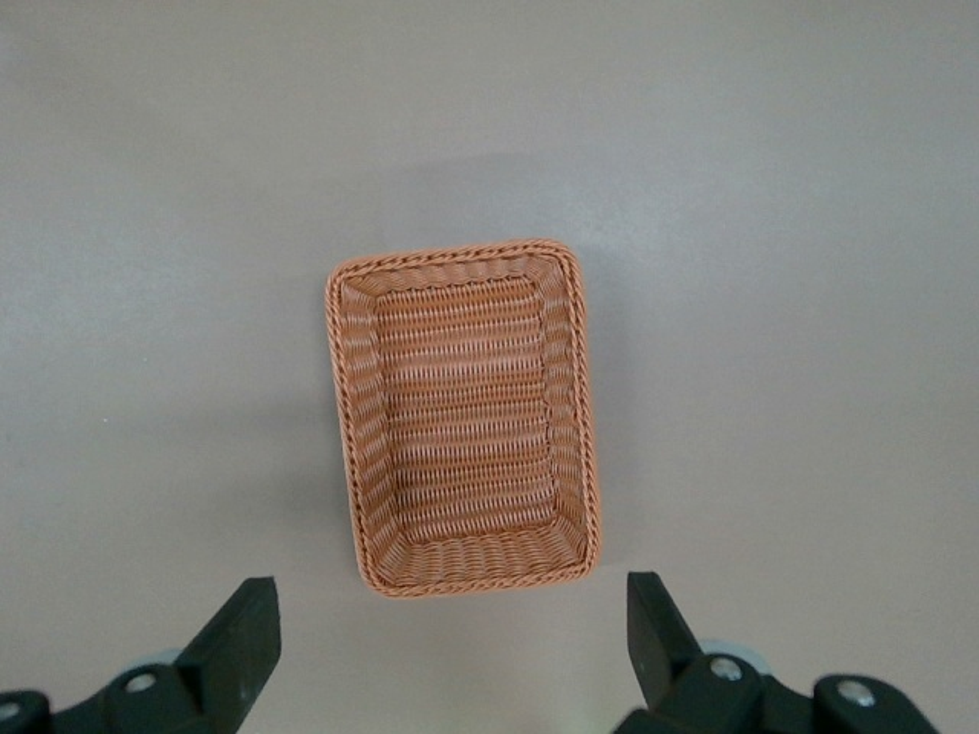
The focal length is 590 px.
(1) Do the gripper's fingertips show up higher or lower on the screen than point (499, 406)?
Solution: lower
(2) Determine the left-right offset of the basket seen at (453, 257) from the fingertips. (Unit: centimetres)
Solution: 2.2 left
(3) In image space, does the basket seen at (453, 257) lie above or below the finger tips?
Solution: above
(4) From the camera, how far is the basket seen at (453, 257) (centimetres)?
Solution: 55.7
